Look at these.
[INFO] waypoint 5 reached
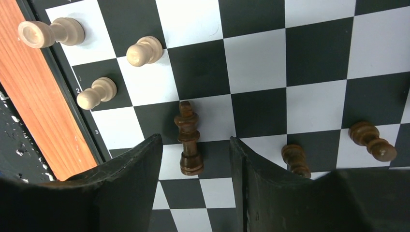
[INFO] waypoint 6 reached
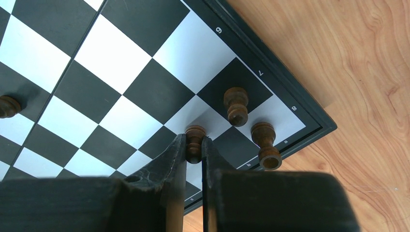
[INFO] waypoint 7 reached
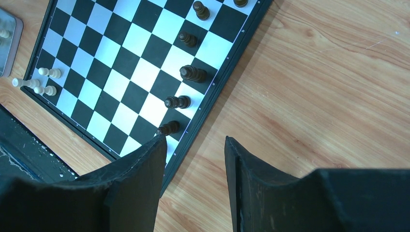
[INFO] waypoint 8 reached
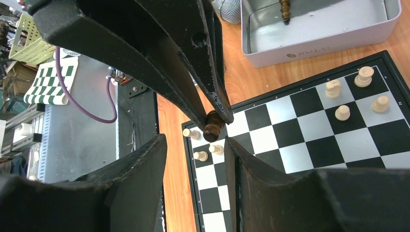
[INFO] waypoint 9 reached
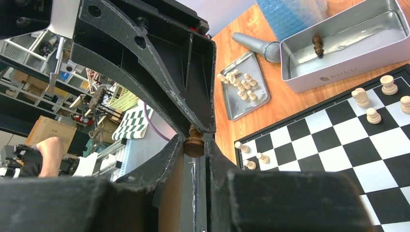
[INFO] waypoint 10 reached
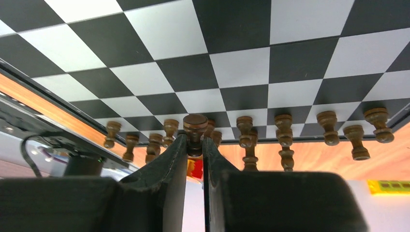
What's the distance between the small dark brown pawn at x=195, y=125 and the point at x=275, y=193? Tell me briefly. Close to 10.2 cm.
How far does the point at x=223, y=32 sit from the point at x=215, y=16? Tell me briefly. Just about 1.0 cm.
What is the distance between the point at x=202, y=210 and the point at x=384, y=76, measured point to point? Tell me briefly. I'd say 57.8 cm.
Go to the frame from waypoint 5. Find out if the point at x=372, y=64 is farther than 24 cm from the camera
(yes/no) No.
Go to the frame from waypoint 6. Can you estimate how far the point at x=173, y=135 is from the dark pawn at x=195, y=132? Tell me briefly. Approximately 2.1 cm.
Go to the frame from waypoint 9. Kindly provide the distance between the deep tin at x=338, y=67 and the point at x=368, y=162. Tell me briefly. About 16.2 cm.
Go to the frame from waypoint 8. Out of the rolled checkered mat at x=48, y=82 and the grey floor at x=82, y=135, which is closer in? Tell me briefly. The grey floor sits closer.
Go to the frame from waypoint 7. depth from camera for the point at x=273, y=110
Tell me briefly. Close to 25.8 cm.
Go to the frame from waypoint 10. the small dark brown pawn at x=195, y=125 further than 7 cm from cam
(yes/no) Yes.
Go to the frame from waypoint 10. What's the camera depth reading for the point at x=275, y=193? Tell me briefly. Approximately 3.1 cm.
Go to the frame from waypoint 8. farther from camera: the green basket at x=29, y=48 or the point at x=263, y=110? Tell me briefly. The green basket at x=29, y=48, I'd say.
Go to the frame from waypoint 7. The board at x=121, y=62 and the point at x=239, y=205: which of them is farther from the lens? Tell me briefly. It would be the board at x=121, y=62.
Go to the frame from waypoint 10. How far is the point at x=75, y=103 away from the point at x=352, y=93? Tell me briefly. Approximately 23.3 cm.
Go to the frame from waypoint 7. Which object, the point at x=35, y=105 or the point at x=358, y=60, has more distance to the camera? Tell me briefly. Probably the point at x=35, y=105.
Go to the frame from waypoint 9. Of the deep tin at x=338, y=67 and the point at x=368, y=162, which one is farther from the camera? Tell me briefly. The farther one is the deep tin at x=338, y=67.
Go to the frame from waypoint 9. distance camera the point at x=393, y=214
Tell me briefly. The depth is 24.6 cm.
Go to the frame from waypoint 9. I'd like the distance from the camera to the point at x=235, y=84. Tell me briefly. I'd say 52.8 cm.
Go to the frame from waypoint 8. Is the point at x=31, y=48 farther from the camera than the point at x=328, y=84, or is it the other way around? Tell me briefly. The point at x=31, y=48 is the more distant one.
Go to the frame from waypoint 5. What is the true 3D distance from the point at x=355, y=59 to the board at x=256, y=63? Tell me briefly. 5.7 cm or so.
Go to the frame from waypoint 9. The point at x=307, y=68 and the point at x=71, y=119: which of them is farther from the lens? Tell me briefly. The farther one is the point at x=71, y=119.
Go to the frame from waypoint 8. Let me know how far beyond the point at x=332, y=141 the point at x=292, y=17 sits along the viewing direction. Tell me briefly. Approximately 8.2 cm.
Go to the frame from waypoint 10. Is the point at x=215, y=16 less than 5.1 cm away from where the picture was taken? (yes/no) No.
